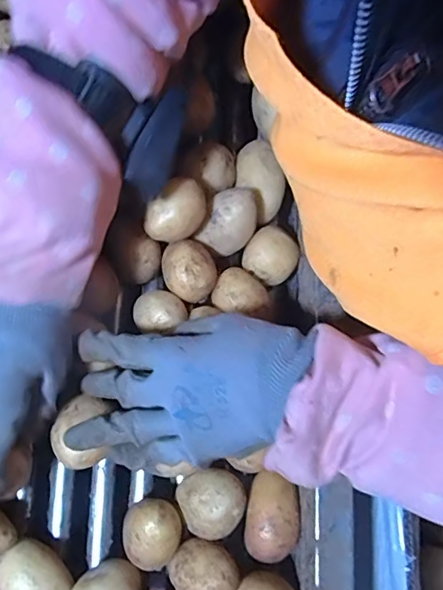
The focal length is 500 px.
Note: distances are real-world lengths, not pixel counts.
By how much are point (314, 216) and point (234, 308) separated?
116mm

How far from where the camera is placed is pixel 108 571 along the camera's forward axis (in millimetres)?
327

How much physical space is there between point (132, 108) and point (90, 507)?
28.9 centimetres

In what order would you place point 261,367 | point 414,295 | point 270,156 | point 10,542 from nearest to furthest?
point 414,295 → point 261,367 → point 10,542 → point 270,156

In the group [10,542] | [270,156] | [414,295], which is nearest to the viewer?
[414,295]

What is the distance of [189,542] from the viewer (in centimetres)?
34.1

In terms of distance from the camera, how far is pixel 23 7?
27.3 centimetres

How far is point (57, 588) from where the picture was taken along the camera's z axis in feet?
1.062

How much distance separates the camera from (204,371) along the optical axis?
289 millimetres

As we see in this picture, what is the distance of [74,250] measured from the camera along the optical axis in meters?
0.296

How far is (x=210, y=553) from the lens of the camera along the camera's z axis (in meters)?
0.330

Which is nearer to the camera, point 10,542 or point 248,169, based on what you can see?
point 10,542

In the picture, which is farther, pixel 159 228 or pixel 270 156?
pixel 270 156

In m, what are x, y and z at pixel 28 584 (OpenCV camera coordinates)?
(-0.132, 0.197, 0.319)

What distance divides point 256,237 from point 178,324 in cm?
9.8

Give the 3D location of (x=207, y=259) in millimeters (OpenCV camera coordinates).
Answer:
(-12, -25, 369)

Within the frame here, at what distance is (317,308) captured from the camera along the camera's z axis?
0.370 m

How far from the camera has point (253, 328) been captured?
0.990 ft

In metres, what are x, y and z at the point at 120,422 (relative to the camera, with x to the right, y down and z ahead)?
(-0.066, 0.083, 0.313)

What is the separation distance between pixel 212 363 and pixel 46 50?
20.1 cm

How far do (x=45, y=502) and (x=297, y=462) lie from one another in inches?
8.52

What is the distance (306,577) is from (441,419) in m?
0.160

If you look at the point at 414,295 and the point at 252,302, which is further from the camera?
the point at 252,302
